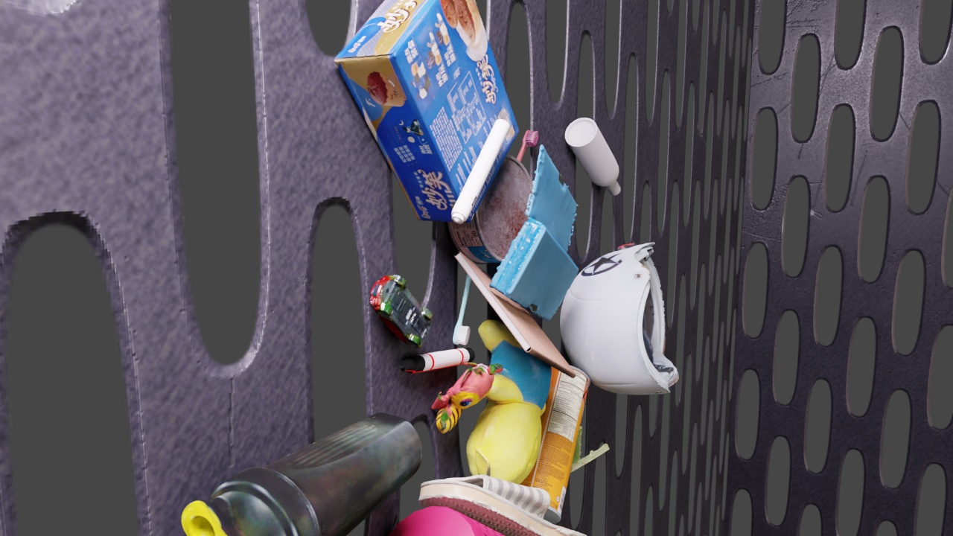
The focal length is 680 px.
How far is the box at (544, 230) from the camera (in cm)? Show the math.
Endpoints: (545, 148), (494, 289)
True size ~ 18.4 cm
Size in pixels = sqrt((545 - 494)**2 + (289 - 148)**2) = 150 px
Depth = focal length * true size / size in pixels = 680 * 18.4 / 150 = 83.4 cm
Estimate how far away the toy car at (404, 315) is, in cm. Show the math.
Endpoints: (375, 282), (422, 342)
True size ~ 7.8 cm
Size in pixels = sqrt((422 - 375)**2 + (342 - 282)**2) = 76 px
Depth = focal length * true size / size in pixels = 680 * 7.8 / 76 = 69.8 cm
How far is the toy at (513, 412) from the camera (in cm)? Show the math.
Endpoints: (504, 325), (488, 475)
True size ~ 19.6 cm
Size in pixels = sqrt((504 - 488)**2 + (475 - 325)**2) = 151 px
Depth = focal length * true size / size in pixels = 680 * 19.6 / 151 = 88.3 cm
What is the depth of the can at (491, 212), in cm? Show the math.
Endpoints: (528, 171), (458, 250)
True size ~ 12.8 cm
Size in pixels = sqrt((528 - 458)**2 + (250 - 171)**2) = 106 px
Depth = focal length * true size / size in pixels = 680 * 12.8 / 106 = 82.1 cm
